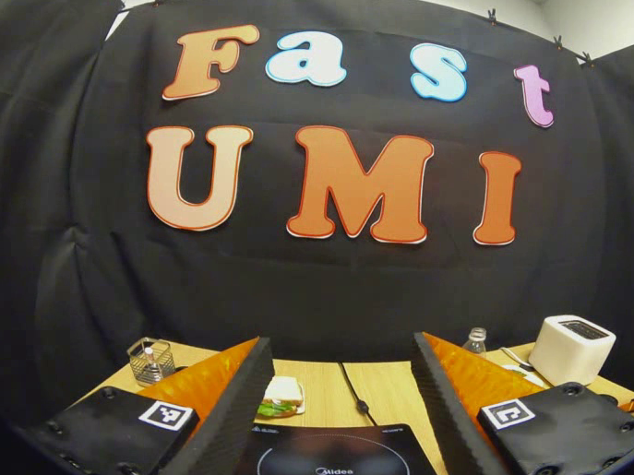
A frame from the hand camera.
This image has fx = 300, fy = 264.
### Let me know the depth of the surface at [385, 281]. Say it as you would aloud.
seven hundred thirty-three millimetres

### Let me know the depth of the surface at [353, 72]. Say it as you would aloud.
six hundred seventy-nine millimetres

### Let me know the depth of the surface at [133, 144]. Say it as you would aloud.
seven hundred millimetres

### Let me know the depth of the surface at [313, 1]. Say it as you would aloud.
six hundred fifty-seven millimetres

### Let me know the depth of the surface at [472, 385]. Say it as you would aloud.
eighty-nine millimetres

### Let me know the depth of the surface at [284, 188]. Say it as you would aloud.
seven hundred seven millimetres

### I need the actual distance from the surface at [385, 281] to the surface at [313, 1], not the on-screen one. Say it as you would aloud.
one thousand ten millimetres

